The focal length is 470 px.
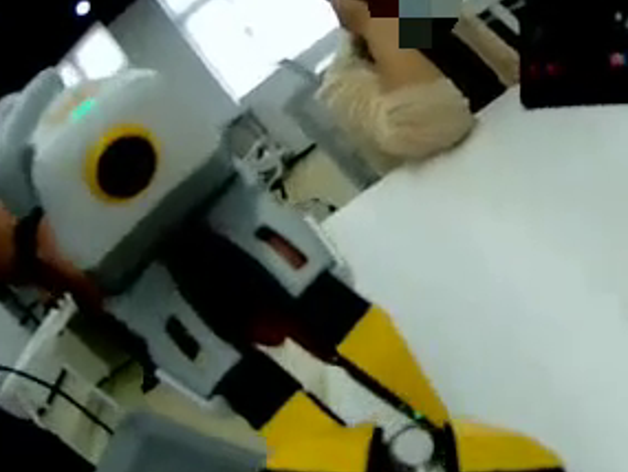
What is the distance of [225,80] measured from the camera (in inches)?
169.13

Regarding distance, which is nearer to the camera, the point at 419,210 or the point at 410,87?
the point at 419,210

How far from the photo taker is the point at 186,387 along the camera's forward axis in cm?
14.9

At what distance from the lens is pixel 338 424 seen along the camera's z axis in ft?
0.434

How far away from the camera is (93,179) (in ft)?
0.455

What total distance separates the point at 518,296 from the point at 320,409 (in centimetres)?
25.4

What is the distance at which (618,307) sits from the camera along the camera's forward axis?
0.844ft

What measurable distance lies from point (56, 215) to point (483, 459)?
14.5cm

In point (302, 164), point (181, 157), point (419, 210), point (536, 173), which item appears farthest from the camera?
point (302, 164)

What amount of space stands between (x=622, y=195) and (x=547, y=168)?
0.381 ft

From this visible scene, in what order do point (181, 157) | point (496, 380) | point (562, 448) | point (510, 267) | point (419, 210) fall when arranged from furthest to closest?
point (419, 210) → point (510, 267) → point (496, 380) → point (562, 448) → point (181, 157)

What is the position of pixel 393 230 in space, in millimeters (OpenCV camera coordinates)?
(97, -7, 565)

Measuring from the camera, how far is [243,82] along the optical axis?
4308mm

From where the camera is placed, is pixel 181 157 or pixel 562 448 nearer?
pixel 181 157

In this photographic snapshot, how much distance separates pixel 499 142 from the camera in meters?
0.552

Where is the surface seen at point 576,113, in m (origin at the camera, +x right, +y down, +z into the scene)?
(0.308, -0.146, 0.474)

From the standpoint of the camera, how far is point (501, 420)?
0.263m

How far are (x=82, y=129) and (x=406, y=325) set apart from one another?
0.336 metres

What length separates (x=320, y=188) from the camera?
3.581 metres

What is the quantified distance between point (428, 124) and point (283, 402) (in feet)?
1.817

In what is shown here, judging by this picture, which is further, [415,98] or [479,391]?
[415,98]

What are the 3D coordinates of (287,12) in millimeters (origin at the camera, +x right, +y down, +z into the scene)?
(-325, -2079, 4013)

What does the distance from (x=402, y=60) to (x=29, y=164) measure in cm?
61.3
